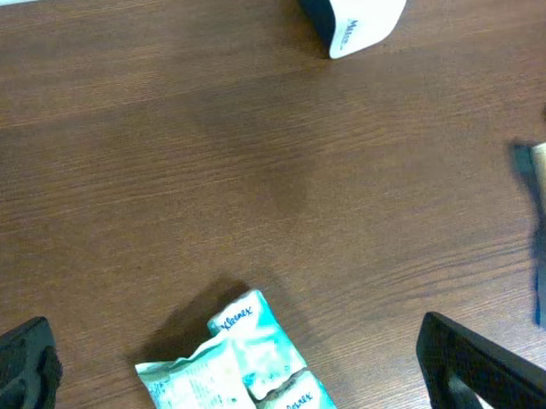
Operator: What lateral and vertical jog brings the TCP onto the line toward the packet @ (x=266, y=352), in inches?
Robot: 0.9 inches right; 6.6 inches down
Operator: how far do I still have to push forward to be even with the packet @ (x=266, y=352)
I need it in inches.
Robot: 5.8 inches
